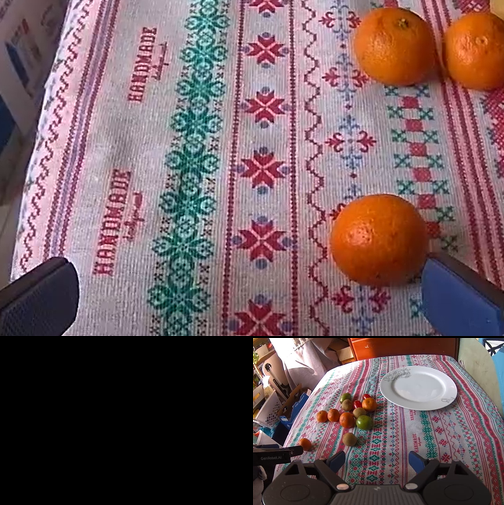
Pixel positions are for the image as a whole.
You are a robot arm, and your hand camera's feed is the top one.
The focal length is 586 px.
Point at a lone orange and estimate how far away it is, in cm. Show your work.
Location: (379, 238)
Opposite edges: (327, 245), (429, 237)
Size in the image = sqrt((429 - 327)**2 + (245 - 237)**2) = 102 px
Actual size ~ 3.0 cm
Distance = focal length * actual size / size in the image = 586 * 3.0 / 102 = 17.2 cm
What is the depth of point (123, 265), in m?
0.18
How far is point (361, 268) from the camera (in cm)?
16.5
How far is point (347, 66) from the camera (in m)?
0.23
